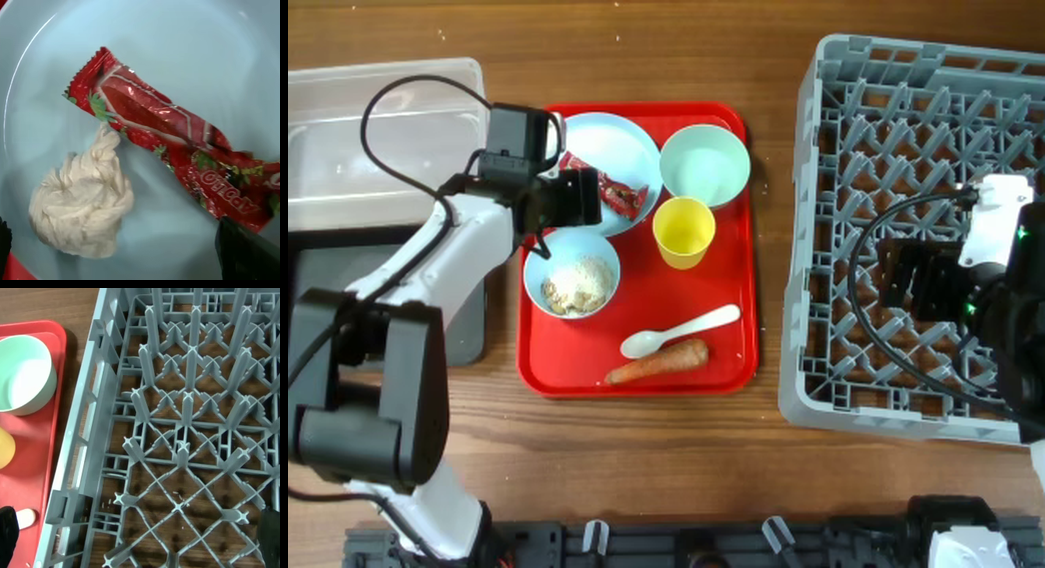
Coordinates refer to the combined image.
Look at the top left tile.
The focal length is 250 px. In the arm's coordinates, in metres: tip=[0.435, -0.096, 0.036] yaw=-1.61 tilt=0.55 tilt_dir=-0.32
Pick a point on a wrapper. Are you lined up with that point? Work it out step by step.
Wrapper: pixel (175, 132)
Where the gripper would land: (104, 218)
Offset right in the picture ≈ 0.032 m
Offset up in the picture ≈ 0.038 m
Picture right, in the arm's axes = (cos(yaw), sin(yaw)) = (cos(-1.61), sin(-1.61)) = (-0.039, -0.999)
Picture up, in the arm's axes = (-sin(yaw), cos(yaw)) = (0.999, -0.039)
Move = offset right · picture right + offset up · picture up = 0.032 · (-0.039, -0.999) + 0.038 · (0.999, -0.039) = (0.037, -0.033) m
Target = tip + move = (0.435, -0.096) + (0.037, -0.033) = (0.472, -0.129) m
Length of the move = √(0.037² + (-0.033)²) = 0.050 m
Lined up (within 0.02 m)? 0.050 ≥ 0.02, so no
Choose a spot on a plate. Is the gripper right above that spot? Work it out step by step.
Plate: pixel (19, 94)
Where the gripper would land: (104, 218)
Offset right in the picture ≈ -0.039 m
Offset up in the picture ≈ 0.057 m
Picture right, in the arm's axes = (cos(yaw), sin(yaw)) = (cos(-1.61), sin(-1.61)) = (-0.039, -0.999)
Picture up, in the arm's axes = (-sin(yaw), cos(yaw)) = (0.999, -0.039)
Move = offset right · picture right + offset up · picture up = -0.039 · (-0.039, -0.999) + 0.057 · (0.999, -0.039) = (0.058, 0.037) m
Target = tip + move = (0.435, -0.096) + (0.058, 0.037) = (0.493, -0.059) m
Length of the move = √(0.058² + 0.037²) = 0.069 m
Lined up (within 0.02 m)? 0.069 ≥ 0.02, so no
